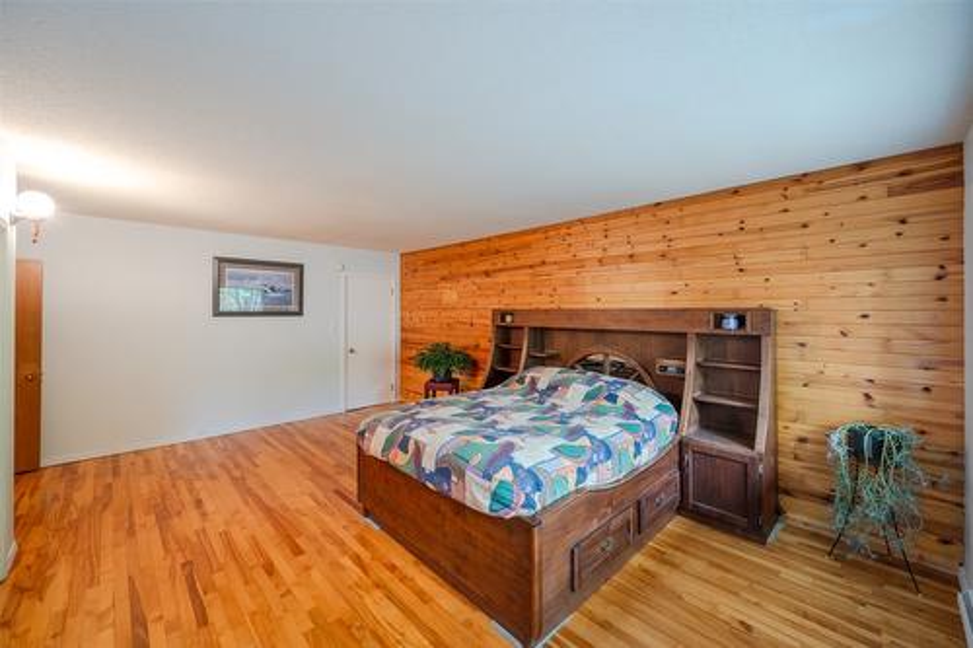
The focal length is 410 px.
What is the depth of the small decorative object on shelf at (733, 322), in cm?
287.7
